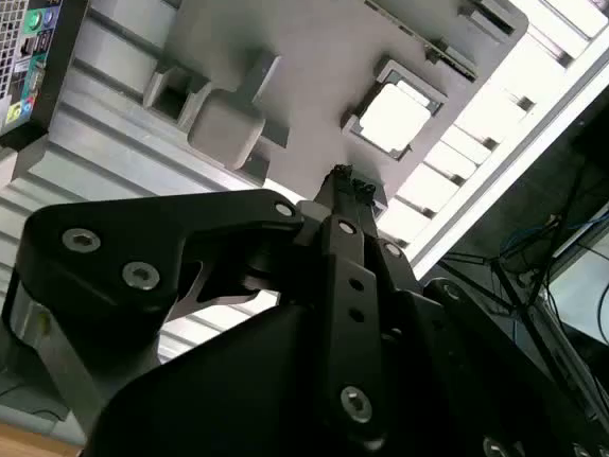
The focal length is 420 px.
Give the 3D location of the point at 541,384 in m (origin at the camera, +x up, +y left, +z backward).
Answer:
(-0.036, -0.055, -0.096)

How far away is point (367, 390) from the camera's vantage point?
67mm

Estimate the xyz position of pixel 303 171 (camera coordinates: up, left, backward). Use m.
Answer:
(0.049, 0.000, -0.359)

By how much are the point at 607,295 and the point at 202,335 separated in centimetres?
138.9

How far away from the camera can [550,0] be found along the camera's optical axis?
0.947 ft

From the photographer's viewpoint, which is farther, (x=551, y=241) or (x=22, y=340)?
(x=551, y=241)

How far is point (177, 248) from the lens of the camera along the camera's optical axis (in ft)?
0.278

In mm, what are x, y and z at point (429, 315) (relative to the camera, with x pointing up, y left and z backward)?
(-20, -28, -95)

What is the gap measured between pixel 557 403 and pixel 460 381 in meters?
0.031

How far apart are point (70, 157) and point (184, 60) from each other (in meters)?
0.139

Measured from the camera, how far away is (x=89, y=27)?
1.011 feet

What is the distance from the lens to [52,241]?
72 millimetres

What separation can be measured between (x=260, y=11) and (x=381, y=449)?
0.987 feet

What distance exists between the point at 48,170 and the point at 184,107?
0.166 m

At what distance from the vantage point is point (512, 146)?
0.348 metres

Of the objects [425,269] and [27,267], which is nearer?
[27,267]

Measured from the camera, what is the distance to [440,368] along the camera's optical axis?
7.9cm

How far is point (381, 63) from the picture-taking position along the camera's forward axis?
1.015 feet

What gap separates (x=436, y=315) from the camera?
9.6 centimetres

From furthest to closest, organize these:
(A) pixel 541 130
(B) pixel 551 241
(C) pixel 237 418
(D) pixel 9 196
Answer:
(B) pixel 551 241 > (D) pixel 9 196 > (A) pixel 541 130 > (C) pixel 237 418

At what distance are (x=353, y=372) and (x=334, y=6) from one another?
0.934ft

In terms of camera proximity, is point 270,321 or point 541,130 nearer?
point 270,321

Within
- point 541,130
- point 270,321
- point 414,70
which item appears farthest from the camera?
point 541,130
